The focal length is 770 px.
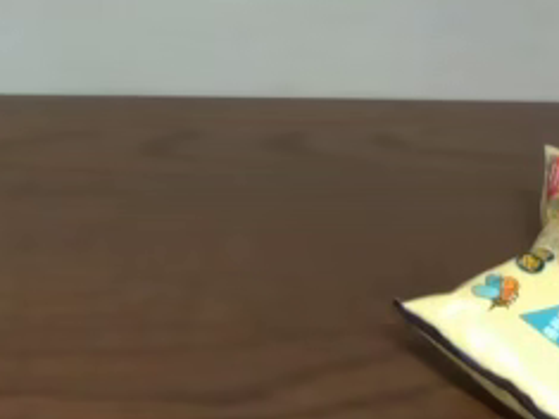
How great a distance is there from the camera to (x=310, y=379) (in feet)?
1.169

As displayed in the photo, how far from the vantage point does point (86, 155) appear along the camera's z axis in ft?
1.716

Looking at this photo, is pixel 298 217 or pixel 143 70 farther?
pixel 143 70

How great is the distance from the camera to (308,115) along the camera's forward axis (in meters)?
0.615

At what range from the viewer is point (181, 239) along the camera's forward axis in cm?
44.6

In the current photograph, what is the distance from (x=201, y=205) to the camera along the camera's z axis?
18.90 inches

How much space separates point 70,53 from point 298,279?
28.6 centimetres

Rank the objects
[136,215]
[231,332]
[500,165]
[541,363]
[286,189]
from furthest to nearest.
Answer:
[500,165]
[286,189]
[136,215]
[231,332]
[541,363]

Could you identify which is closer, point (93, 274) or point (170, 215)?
point (93, 274)

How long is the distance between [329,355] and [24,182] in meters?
0.237

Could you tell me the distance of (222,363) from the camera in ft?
1.179

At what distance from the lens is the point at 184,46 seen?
59.9 centimetres

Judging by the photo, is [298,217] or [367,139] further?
[367,139]

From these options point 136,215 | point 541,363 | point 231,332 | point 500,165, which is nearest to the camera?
point 541,363

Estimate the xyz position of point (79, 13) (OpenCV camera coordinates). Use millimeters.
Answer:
(-151, -148, 571)

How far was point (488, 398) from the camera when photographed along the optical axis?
14.09 inches

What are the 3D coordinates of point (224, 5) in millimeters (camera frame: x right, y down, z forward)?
(-43, -155, 589)

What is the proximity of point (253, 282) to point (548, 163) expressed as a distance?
182 millimetres

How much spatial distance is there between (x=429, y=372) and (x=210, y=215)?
0.555ft

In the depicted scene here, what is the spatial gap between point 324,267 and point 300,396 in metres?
0.104

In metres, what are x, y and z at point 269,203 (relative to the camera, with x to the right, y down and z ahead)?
(-0.007, -0.004, 0.491)

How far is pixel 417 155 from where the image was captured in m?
0.567

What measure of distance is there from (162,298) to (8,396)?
97 mm
